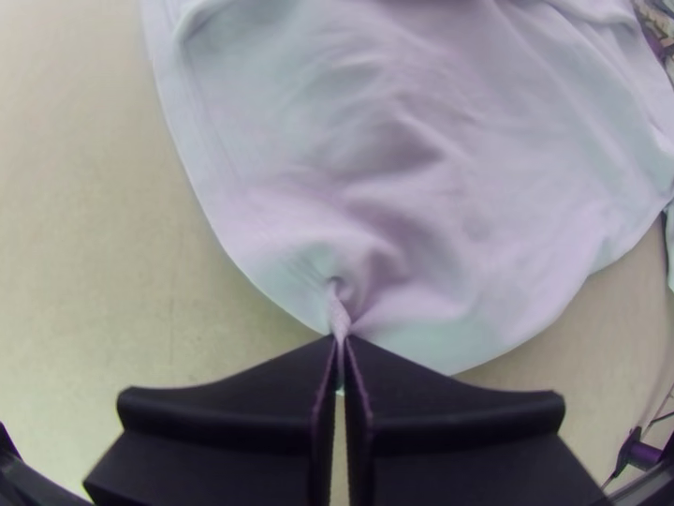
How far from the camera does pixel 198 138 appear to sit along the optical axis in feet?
0.396

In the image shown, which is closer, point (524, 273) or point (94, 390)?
point (94, 390)

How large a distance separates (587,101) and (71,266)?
12.82 inches

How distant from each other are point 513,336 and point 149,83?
21.5cm

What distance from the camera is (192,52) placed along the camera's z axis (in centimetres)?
12.1

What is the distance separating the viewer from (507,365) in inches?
5.87

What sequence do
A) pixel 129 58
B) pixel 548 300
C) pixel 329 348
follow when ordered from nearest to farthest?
pixel 329 348, pixel 129 58, pixel 548 300

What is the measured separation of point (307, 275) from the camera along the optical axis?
0.388ft

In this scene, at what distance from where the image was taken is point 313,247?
11.8 centimetres

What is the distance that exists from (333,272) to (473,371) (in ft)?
0.297

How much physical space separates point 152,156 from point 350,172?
85 mm

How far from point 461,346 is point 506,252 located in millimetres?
51

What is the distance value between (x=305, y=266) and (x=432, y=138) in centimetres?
8.1

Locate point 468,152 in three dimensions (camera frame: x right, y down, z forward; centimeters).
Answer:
(6.4, -4.9, 14.3)

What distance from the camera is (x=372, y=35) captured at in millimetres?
131

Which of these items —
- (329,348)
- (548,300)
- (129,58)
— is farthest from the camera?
(548,300)

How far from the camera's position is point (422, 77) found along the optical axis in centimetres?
13.8

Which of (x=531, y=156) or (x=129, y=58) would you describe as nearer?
(x=129, y=58)

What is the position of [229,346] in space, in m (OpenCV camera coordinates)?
(-0.043, 0.038, 0.122)

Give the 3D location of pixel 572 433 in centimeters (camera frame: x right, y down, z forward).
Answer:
(17.6, 13.3, 16.4)

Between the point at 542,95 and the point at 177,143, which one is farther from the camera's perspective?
the point at 542,95

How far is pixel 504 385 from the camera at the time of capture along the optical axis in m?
0.149

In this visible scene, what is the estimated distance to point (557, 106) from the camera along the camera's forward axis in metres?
0.158
